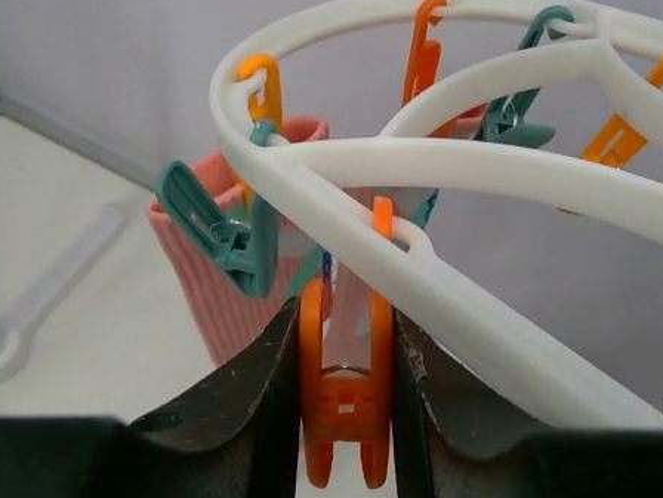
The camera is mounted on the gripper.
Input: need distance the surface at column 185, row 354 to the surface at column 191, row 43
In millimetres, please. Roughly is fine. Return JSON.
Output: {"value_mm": 295}
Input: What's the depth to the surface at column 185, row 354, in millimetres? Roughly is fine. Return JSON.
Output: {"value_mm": 578}
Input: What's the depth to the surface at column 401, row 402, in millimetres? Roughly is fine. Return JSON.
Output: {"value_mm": 114}
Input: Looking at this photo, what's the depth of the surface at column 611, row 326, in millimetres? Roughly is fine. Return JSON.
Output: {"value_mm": 545}
